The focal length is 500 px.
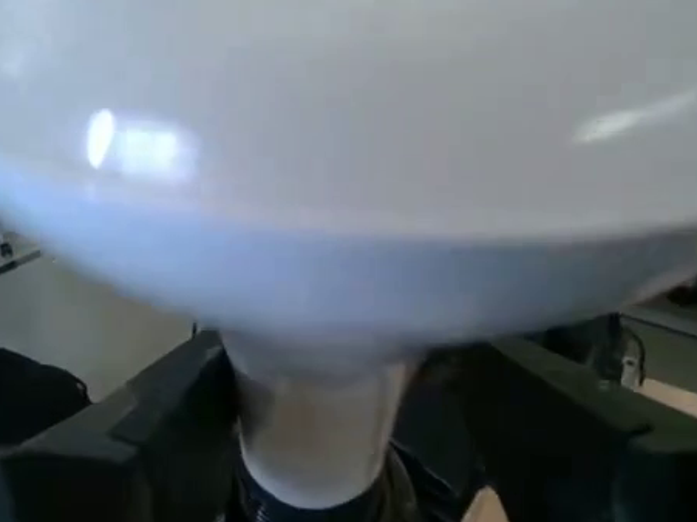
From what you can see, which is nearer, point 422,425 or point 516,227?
point 516,227

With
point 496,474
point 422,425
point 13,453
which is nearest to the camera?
point 13,453

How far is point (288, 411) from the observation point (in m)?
0.095

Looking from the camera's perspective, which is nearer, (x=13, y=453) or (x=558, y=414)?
(x=13, y=453)

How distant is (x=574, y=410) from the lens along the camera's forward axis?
6.9 centimetres

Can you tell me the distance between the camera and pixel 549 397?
7.5 centimetres

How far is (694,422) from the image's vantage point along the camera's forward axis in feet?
0.218

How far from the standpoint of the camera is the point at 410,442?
7.62 inches

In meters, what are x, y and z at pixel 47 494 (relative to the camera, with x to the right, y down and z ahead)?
(-0.025, 0.019, 0.039)

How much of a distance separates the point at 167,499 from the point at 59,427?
0.017 meters

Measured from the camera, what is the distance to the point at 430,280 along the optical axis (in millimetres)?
54

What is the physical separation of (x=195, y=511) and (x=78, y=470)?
1.49 inches

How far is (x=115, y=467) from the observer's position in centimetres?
5.1

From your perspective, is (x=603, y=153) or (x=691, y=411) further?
(x=691, y=411)

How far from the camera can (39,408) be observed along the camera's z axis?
60.8 cm

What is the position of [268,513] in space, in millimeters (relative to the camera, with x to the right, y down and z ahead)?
(-20, 63, 124)

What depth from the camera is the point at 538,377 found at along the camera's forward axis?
7.8 centimetres

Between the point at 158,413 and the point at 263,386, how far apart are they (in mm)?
27

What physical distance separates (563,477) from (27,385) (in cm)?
74.3

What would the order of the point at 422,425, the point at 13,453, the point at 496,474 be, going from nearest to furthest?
the point at 13,453 < the point at 496,474 < the point at 422,425

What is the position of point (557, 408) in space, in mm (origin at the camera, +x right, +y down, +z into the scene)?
(29, 21, 73)

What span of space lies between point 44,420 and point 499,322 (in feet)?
2.280
